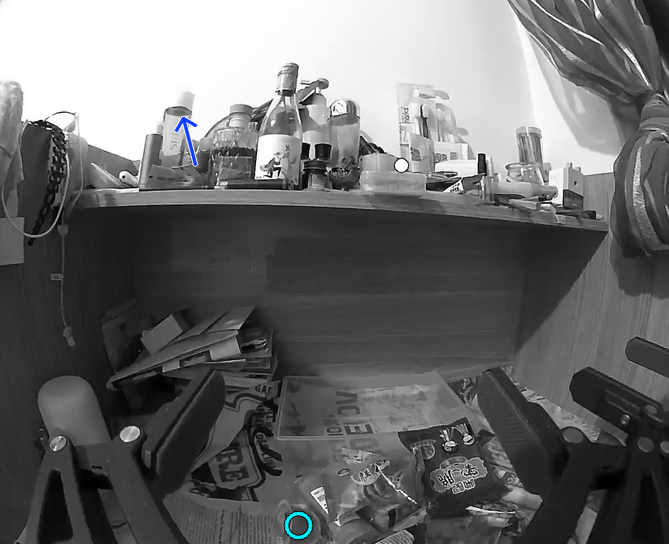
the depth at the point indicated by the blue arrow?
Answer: 35.7 centimeters
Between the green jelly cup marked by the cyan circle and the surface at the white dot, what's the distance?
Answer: 48.2 centimeters
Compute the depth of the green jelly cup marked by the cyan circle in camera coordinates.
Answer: 20.9 centimeters
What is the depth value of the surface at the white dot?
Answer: 44.0 centimeters
